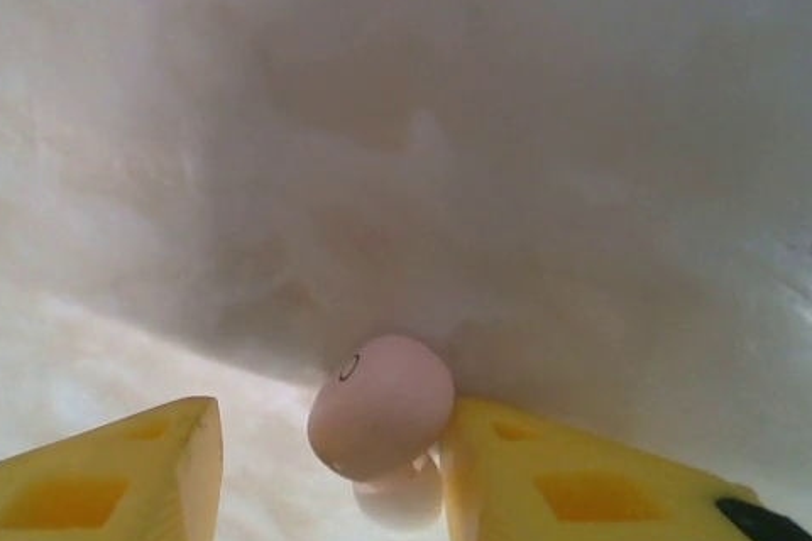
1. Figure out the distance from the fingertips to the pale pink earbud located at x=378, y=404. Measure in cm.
1.3 cm.
